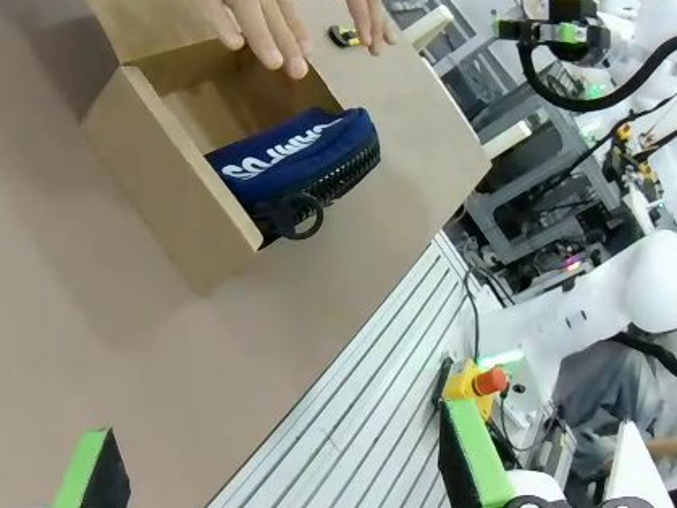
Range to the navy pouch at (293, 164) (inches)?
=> Roughly 18.8 inches
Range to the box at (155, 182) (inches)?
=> Roughly 17.5 inches
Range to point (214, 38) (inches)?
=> Roughly 19.8 inches
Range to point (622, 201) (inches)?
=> Roughly 89.9 inches
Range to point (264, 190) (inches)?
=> Roughly 17.8 inches
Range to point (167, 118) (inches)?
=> Roughly 16.6 inches
